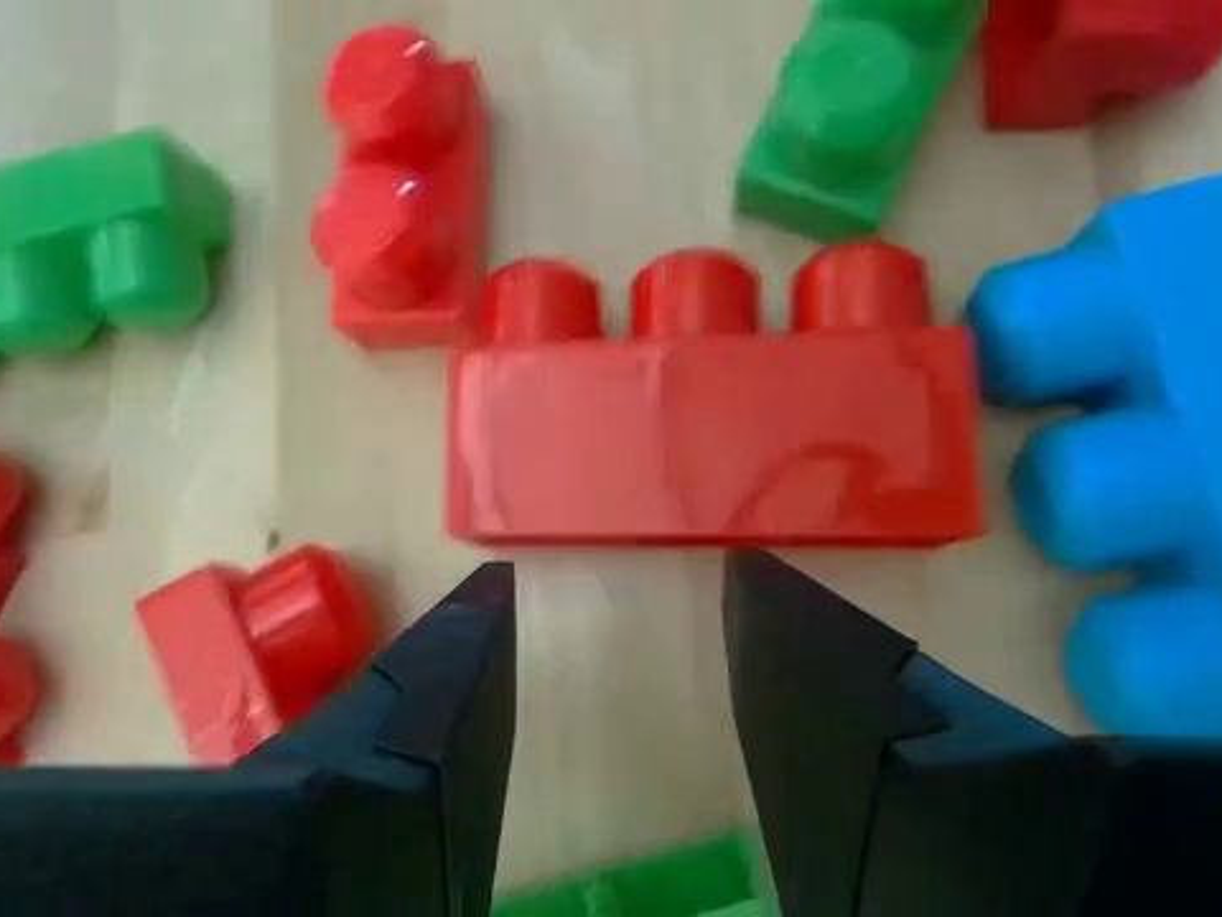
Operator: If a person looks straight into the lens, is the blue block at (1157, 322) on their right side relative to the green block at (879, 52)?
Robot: no
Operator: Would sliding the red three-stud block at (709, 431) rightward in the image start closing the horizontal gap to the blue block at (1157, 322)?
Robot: yes
